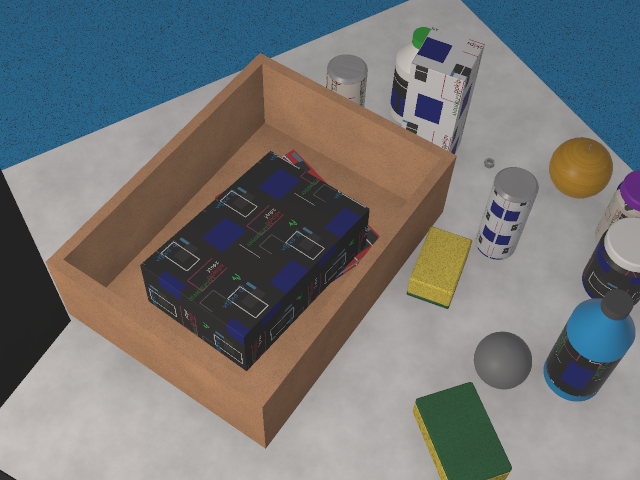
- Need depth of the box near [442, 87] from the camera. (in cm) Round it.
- 105 centimetres
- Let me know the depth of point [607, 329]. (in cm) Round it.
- 90 centimetres
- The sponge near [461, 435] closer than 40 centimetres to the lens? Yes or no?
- no
